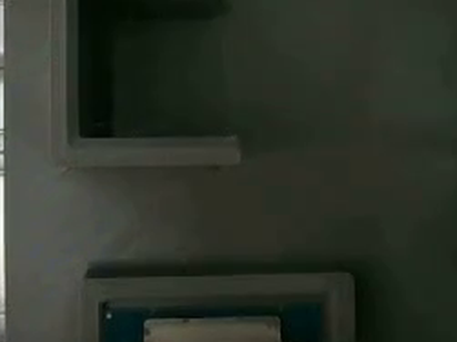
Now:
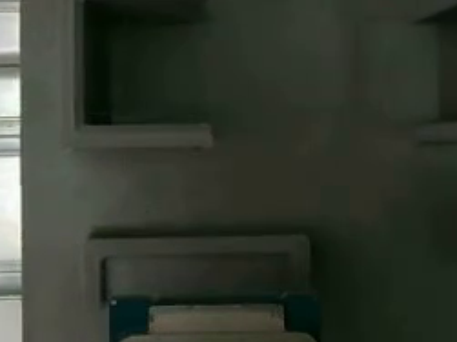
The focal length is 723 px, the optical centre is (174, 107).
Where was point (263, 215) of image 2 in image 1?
[295, 247]
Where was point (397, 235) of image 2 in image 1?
[455, 270]
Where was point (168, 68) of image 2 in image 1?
[181, 71]
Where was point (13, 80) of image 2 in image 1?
out of view
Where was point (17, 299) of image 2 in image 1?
out of view
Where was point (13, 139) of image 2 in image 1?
out of view
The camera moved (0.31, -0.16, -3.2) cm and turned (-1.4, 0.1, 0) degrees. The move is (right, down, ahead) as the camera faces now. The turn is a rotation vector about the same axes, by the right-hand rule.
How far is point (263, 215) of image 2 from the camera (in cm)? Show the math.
Same point in image 1: (295, 247)
Lens distortion: small
Corrected for the turn = (295, 247) rotated by (1.4, -0.1, 0) degrees = (293, 229)
Shift in x = 293 - 263 = 30 px
Pixels from centre = 293 - 174 = 119 px
Depth = (focal length * move right - pixels from centre * move ahead) / shift = (723 * 0.31 - 119 * (-3.2)) / 30 = (224.13 - (-380.8)) / 30 = 604.93 / 30 = 20.2 cm
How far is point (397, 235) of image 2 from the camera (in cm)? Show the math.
Same point in image 1: (455, 270)
Lens distortion: small
Corrected for the turn = (455, 270) rotated by (1.4, -0.1, 0) degrees = (452, 251)
Shift in x = 452 - 397 = 55 px
Pixels from centre = 452 - 174 = 278 px
Depth = (focal length * move right - pixels from centre * move ahead) / shift = (723 * 0.31 - 278 * (-3.2)) / 55 = (224.13 - (-889.6)) / 55 = 1113.73 / 55 = 20.2 cm
